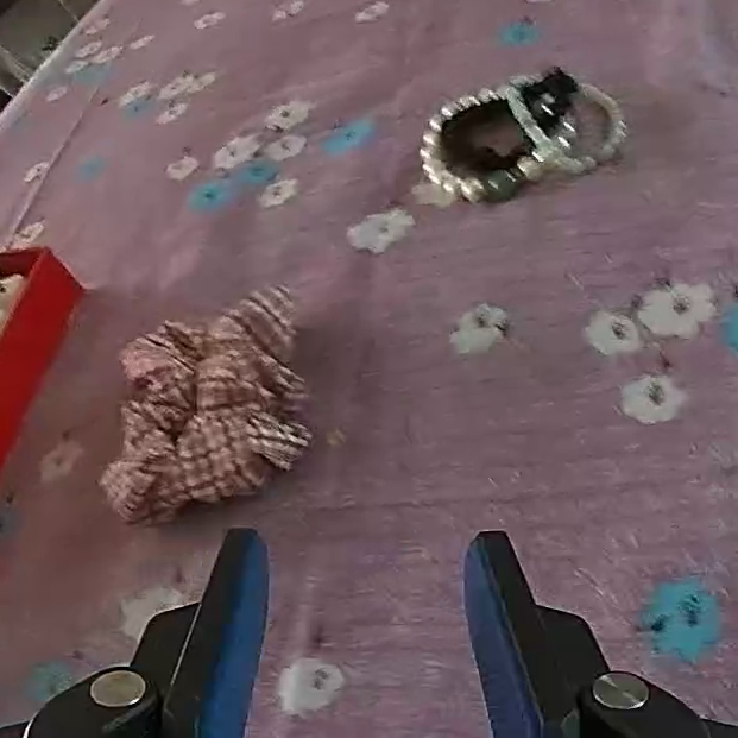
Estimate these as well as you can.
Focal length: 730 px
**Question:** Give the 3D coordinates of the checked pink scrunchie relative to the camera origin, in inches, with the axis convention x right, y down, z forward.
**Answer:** -2.0, 0.9, 9.3

